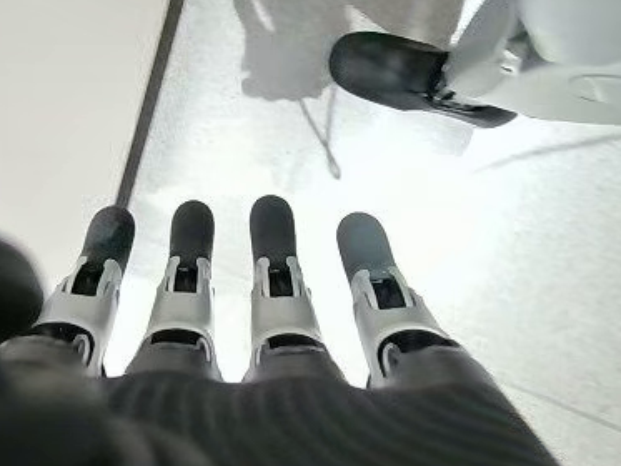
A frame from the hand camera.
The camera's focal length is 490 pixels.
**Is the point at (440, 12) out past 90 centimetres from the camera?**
no

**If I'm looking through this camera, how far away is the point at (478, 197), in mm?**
533

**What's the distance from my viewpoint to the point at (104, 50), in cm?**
35.6

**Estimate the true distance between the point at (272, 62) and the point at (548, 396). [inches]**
17.0

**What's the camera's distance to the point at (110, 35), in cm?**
35.7

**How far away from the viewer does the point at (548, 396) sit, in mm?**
554

